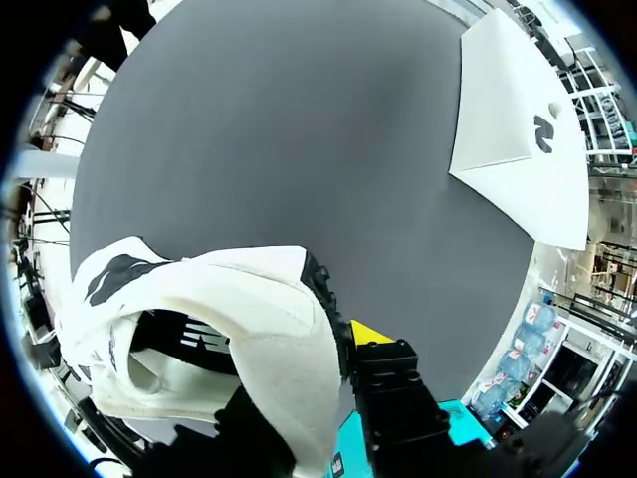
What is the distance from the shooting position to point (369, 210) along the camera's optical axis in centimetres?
23.6

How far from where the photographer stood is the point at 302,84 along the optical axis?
0.199 meters

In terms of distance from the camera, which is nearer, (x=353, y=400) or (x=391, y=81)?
(x=391, y=81)

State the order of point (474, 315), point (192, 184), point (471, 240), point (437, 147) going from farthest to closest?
point (474, 315), point (471, 240), point (437, 147), point (192, 184)

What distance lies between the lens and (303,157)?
21.6 centimetres

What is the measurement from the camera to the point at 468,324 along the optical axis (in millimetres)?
291

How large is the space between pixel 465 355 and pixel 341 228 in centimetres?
34.5

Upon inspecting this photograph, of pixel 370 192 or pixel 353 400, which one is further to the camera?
pixel 353 400

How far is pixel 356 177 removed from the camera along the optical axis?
228 millimetres

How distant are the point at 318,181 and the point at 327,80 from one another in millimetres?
139

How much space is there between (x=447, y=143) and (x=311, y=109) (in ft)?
0.619

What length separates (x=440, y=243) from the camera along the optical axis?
0.257 metres

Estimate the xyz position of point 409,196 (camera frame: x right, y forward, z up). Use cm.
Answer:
(9.3, 24.0, 5.9)

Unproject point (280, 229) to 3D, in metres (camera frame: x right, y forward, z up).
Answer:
(-0.059, 0.225, 0.017)

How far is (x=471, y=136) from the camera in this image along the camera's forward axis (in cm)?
19.9

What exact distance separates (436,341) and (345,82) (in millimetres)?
400

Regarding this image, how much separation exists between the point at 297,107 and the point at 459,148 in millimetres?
216

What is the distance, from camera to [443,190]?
246 millimetres

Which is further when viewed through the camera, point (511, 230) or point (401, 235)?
point (511, 230)

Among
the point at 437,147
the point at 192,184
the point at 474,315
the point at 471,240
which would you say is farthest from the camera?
the point at 474,315

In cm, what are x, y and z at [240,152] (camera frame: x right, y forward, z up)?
(-10.6, 20.5, 10.5)

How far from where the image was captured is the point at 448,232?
0.256m

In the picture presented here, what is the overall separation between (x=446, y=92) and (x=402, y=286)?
11.98 inches
